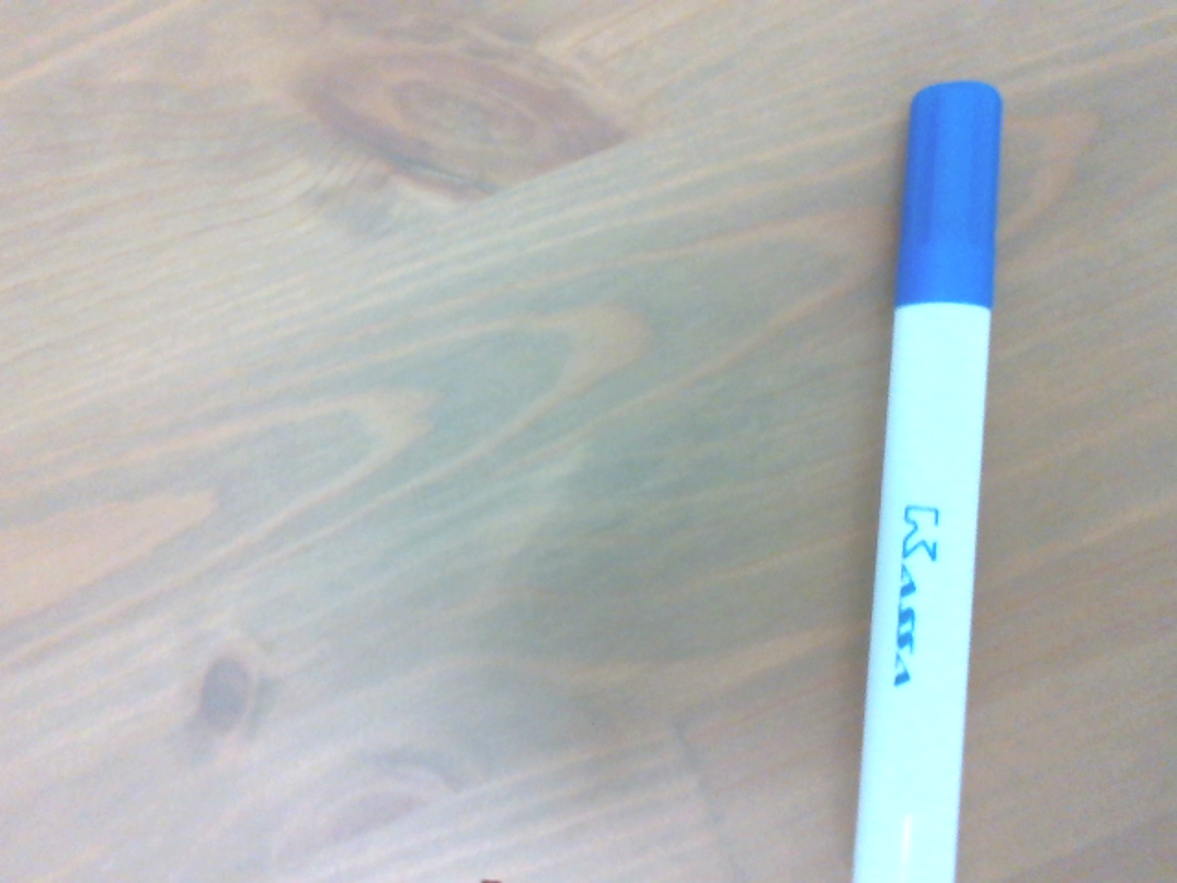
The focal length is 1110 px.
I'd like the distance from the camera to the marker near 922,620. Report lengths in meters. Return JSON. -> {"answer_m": 0.172}
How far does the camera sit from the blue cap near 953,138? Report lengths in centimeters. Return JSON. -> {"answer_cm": 17.7}
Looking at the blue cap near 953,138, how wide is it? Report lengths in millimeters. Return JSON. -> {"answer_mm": 14}
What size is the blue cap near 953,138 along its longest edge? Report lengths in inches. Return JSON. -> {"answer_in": 1.4}
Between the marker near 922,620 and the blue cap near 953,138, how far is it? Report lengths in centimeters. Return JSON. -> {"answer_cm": 7.6}
